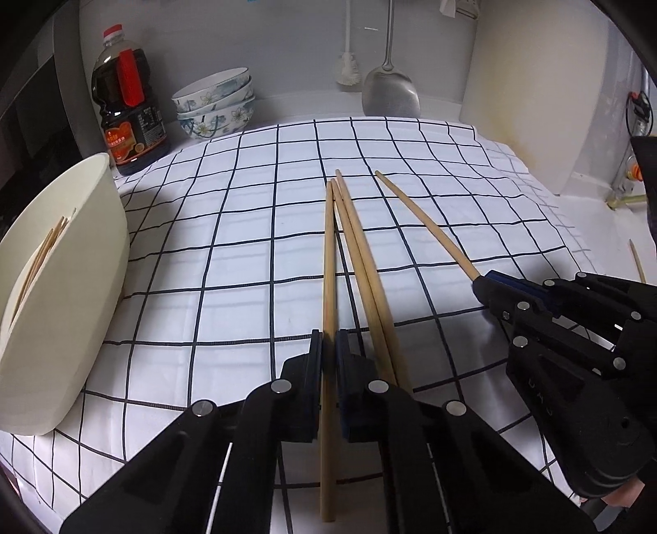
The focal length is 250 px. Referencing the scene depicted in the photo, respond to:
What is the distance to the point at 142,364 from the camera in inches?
4.51

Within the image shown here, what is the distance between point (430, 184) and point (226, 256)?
198 mm

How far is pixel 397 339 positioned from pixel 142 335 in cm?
15.7

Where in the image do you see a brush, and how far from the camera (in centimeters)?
(349,70), 31.2 centimeters

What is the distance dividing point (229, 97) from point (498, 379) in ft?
1.26

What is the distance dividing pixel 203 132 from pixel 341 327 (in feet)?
1.02

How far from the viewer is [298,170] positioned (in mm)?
238

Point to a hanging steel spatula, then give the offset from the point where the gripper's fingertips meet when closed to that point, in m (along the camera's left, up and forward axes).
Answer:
(390, 95), offset (-0.089, 0.293, 0.157)

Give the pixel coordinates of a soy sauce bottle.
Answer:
[127, 115]

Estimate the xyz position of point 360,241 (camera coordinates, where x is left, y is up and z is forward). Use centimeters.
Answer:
(-2.2, 2.3, 17.2)

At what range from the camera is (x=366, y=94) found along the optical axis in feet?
0.96

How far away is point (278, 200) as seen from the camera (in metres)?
0.21

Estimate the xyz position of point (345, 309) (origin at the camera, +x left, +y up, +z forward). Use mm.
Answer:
(-9, -19, 143)

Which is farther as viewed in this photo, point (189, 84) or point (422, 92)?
point (422, 92)

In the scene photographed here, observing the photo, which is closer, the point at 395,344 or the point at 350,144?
the point at 395,344

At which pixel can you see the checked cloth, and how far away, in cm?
(246, 247), 17.4 cm

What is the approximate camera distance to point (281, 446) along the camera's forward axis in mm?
96

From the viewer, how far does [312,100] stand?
357mm

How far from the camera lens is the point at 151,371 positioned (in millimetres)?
113

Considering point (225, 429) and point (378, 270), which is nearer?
point (225, 429)

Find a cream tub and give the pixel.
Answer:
[62, 329]

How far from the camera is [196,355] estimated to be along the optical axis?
12.3cm
